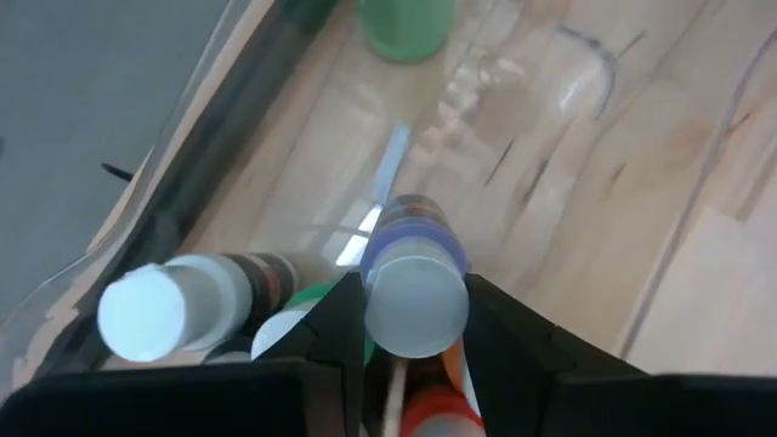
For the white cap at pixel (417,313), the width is 2.3 cm.
